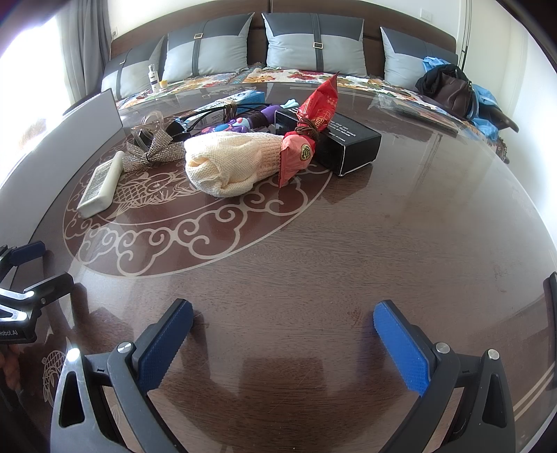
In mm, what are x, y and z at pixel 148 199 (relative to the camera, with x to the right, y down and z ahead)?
(-125, -37, 170)

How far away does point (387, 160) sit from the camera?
20.7cm

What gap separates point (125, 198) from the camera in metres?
0.174

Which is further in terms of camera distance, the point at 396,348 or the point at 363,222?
the point at 363,222

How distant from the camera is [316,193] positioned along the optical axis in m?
0.170

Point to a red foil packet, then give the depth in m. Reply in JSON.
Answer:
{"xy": [322, 101], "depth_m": 0.160}

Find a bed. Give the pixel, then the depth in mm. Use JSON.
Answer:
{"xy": [279, 75], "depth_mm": 768}

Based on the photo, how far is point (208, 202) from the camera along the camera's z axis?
6.49 inches

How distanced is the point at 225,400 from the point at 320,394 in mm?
48

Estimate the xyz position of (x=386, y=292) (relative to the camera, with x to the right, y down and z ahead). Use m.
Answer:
(0.065, 0.033, 0.119)

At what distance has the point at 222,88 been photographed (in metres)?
0.406

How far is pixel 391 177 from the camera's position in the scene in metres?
0.187

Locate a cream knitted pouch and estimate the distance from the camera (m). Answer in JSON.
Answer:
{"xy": [230, 164], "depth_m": 0.132}

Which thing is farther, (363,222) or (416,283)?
(363,222)

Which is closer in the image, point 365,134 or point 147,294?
point 147,294

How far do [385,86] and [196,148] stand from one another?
1.151m

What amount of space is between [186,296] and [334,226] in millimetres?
109

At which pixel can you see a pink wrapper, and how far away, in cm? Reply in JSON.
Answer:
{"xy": [296, 157], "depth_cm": 14.8}

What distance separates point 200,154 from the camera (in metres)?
0.126

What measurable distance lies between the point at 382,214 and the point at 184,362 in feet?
0.562

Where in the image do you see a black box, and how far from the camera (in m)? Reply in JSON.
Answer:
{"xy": [348, 143], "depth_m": 0.157}

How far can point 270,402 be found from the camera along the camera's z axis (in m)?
0.084
